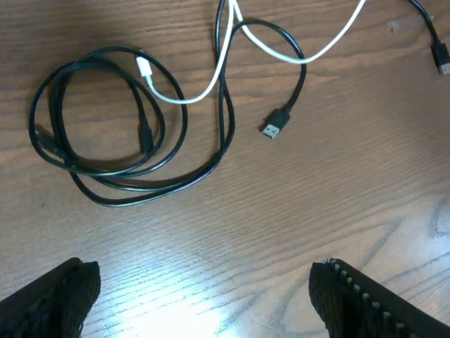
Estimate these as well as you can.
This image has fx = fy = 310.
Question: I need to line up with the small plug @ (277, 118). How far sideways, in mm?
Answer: Right: 72 millimetres

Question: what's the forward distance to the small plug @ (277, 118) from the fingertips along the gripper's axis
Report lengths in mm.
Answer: 228 millimetres

